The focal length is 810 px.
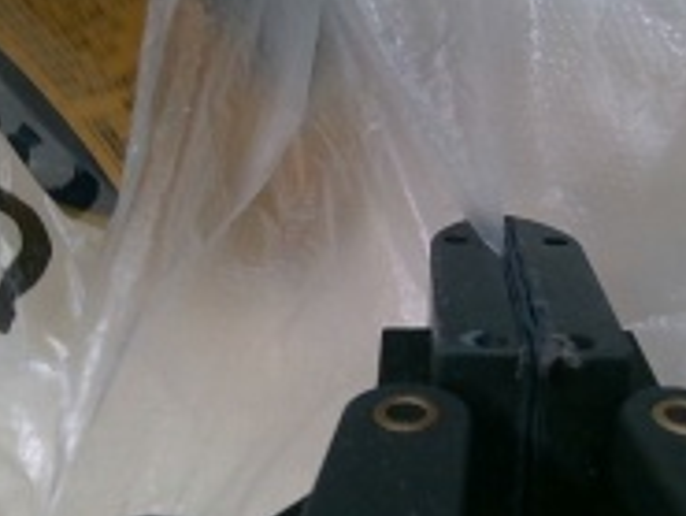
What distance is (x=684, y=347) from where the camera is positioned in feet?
0.447

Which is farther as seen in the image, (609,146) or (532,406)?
(609,146)

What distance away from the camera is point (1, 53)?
0.101 metres

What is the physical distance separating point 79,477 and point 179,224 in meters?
0.051

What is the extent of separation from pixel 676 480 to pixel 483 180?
4.04 inches

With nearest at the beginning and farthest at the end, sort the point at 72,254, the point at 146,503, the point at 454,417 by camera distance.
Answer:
1. the point at 454,417
2. the point at 146,503
3. the point at 72,254

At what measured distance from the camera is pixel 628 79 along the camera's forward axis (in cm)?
15.8

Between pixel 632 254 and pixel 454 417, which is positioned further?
pixel 632 254

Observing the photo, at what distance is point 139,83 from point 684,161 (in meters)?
0.108

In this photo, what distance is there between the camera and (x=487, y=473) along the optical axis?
75 millimetres

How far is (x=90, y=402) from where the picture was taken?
0.519ft

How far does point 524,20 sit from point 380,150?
0.135ft

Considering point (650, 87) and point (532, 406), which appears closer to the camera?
point (532, 406)

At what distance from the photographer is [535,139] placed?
159 millimetres

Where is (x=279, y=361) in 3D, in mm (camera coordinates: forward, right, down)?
(157, -12, 20)

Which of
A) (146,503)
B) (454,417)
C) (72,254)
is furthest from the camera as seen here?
(72,254)

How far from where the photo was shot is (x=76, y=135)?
0.322 feet

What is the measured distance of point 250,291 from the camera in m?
0.165

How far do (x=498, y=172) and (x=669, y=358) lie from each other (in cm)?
4.8

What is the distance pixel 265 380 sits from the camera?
15.6 cm

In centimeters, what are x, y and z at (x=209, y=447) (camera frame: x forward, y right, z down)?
(15.1, -2.4, 3.4)

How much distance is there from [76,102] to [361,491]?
59 millimetres

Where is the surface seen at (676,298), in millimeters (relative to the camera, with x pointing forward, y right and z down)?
(144, 62, 8)
